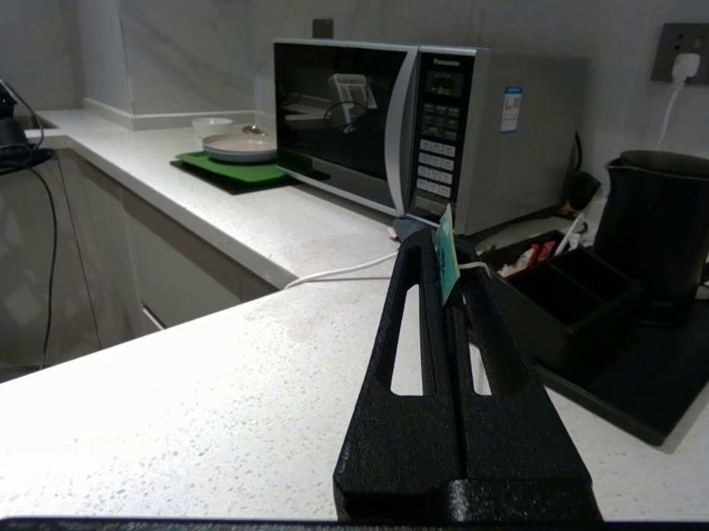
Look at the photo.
depth reading for the silver microwave oven at pixel (430, 133): 68 cm.
estimated depth of the green mat at pixel (231, 171): 101 cm.
the point at (296, 157) or the point at (165, 404) farther away: The point at (296, 157).
the point at (220, 112) depth value: 162 cm.
viewer distance to the point at (244, 51): 158 cm.
range the silver microwave oven at pixel (430, 133) to the green mat at pixel (231, 171): 49 cm.
